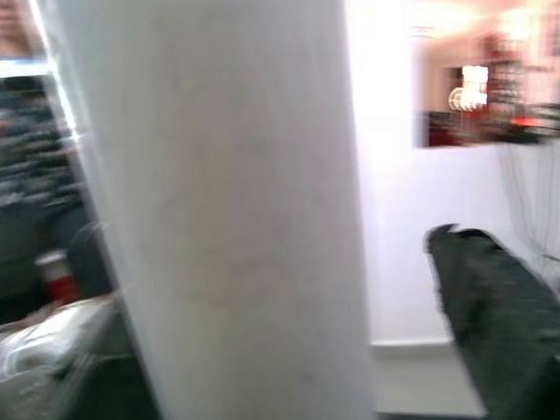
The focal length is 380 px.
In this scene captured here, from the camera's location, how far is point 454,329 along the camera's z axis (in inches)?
3.24

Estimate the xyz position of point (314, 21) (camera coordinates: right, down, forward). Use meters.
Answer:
(0.003, -0.019, 0.037)

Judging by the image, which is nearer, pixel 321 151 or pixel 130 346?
pixel 321 151

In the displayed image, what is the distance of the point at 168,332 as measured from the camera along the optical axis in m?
0.063

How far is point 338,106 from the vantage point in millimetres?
41

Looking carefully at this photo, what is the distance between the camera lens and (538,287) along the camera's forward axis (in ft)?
0.222

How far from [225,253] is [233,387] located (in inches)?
1.00

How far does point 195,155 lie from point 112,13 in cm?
1.7

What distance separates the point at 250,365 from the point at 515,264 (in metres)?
0.056

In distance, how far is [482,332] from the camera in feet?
0.231

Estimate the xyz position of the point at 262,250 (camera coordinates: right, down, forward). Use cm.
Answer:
(-0.2, 0.5, 5.3)

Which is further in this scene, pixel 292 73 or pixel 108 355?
pixel 108 355

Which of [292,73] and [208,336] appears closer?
[292,73]

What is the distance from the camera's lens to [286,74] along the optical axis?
3.9 cm

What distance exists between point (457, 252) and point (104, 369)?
73mm

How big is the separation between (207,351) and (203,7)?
50mm

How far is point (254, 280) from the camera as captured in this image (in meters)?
0.054

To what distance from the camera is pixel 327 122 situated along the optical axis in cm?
4.1

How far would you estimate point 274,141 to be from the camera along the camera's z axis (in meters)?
0.044

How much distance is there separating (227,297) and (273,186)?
0.020 metres

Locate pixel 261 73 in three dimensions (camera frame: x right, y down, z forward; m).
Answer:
(-0.002, -0.014, 0.040)
